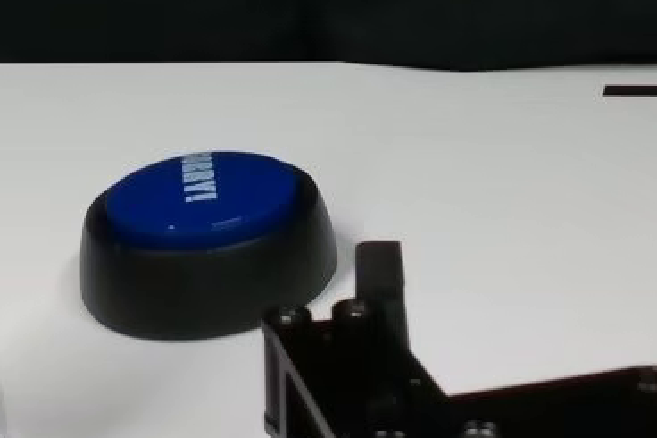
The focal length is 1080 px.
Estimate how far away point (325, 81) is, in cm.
57.1
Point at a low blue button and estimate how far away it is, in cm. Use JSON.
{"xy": [207, 236], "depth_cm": 33.2}
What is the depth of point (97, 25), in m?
0.624
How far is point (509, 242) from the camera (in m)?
0.385
